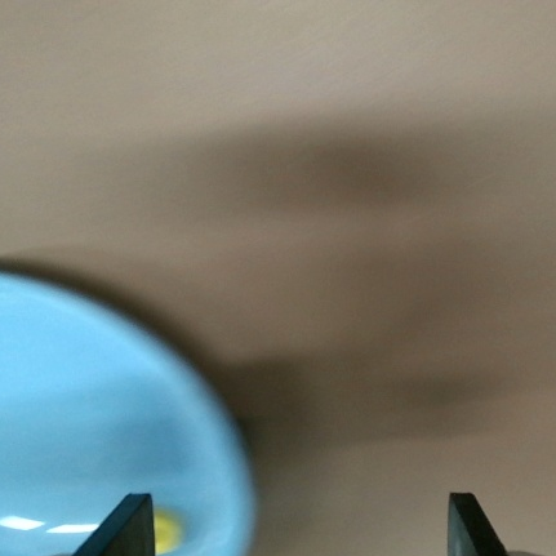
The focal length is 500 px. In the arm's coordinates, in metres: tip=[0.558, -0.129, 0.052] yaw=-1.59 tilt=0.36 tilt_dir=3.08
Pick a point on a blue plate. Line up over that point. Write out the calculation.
Blue plate: at (47, 413)
Going straight down, the gripper lands at: (311, 401)
Error right in the image ~ -0.114 m
Error up in the image ~ -0.002 m
Image right, in the arm's axes = (cos(yaw), sin(yaw)) = (cos(-1.59), sin(-1.59)) = (-0.019, -1.000)
Image up, in the arm's axes = (-sin(yaw), cos(yaw)) = (1.000, -0.019)
Move = error right * image right + error up * image up = -0.114 * (-0.019, -1.000) + (-0.002) * (1.000, -0.019) = (0.000, 0.114) m
Goal = tip + move = (0.558, -0.129) + (0.000, 0.114) = (0.558, -0.015) m
Distance to move = sqrt(0.000**2 + 0.114**2) = 0.114 m
Lined up before moving (within 0.02 m)? 0.114 >= 0.02, so no
